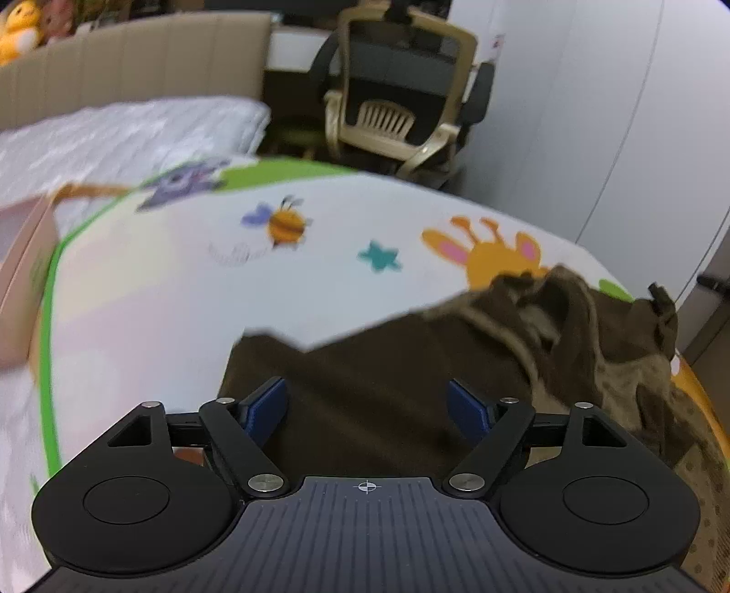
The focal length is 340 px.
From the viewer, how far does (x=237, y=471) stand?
0.063 meters

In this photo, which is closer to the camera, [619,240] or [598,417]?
[598,417]

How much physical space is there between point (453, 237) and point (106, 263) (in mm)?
385

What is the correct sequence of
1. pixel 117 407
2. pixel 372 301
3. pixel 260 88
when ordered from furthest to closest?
pixel 260 88 > pixel 372 301 > pixel 117 407

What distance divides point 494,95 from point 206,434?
1585 mm

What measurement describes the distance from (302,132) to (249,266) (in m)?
1.294

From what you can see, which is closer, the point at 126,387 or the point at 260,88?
the point at 126,387

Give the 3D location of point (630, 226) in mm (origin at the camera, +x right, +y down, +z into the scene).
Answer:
(716, -208, 708)

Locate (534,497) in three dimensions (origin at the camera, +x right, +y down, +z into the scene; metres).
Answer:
(0.032, 0.037, 0.052)

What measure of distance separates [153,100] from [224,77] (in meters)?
0.265

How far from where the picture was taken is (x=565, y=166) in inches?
36.16

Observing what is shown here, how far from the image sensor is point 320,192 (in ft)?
1.326

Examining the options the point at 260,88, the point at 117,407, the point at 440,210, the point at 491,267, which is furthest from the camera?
the point at 260,88

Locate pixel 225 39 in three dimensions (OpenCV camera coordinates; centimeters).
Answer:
(-47.8, -89.5, 83.8)

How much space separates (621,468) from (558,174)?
1174 mm

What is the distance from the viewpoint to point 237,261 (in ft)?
0.960

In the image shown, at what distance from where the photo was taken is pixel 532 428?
86 millimetres

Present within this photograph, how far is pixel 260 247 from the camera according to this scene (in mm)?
314

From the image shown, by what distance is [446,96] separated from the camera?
963 mm

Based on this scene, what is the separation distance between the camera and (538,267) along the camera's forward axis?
16.01 inches

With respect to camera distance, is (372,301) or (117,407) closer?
(117,407)

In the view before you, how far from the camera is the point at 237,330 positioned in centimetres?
24.0

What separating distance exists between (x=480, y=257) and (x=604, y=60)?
94.2 cm
